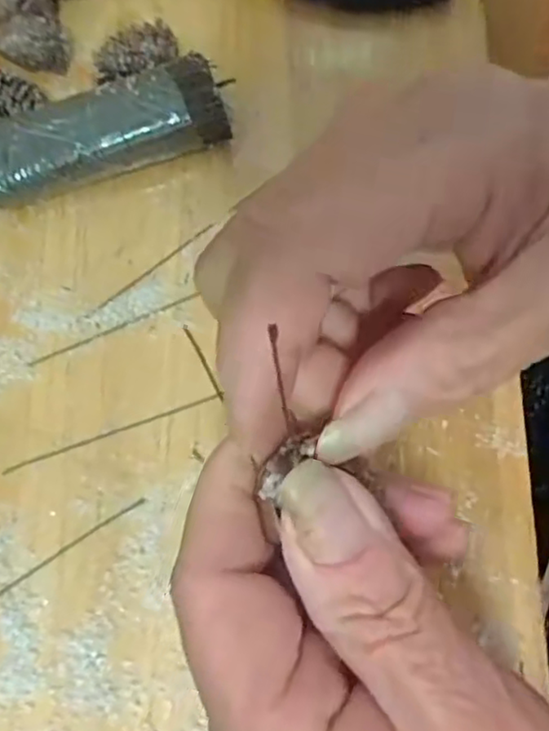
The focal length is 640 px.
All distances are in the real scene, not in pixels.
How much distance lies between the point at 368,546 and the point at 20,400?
18.4 cm

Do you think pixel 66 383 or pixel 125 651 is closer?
pixel 125 651

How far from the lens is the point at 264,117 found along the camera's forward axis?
286 mm

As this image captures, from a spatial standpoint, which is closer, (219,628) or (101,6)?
(219,628)

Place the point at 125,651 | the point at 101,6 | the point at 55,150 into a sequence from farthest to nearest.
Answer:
the point at 101,6 → the point at 55,150 → the point at 125,651

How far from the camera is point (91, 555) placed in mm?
247

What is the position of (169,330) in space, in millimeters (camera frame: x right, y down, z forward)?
(-43, -15, 264)

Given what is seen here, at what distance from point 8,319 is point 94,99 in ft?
0.32

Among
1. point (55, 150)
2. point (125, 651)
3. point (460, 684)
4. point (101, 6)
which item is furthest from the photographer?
point (101, 6)

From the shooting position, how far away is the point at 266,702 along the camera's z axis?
0.11m

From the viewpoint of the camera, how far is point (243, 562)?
126 mm

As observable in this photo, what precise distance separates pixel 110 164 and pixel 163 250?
4.1 centimetres

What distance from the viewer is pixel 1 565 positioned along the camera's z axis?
0.816 feet

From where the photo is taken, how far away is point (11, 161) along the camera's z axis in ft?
0.86

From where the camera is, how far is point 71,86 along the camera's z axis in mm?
298

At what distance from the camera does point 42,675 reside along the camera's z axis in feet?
0.78

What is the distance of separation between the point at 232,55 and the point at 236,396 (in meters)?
0.23

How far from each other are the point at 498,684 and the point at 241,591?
48 mm

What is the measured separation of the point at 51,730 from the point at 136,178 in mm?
214

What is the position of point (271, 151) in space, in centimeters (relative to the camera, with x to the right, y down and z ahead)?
(-0.1, -9.6, 28.1)

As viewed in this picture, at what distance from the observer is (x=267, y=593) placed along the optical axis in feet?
0.41

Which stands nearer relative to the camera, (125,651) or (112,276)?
(125,651)

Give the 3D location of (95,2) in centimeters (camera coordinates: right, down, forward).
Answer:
(-8.7, -17.7, 30.7)
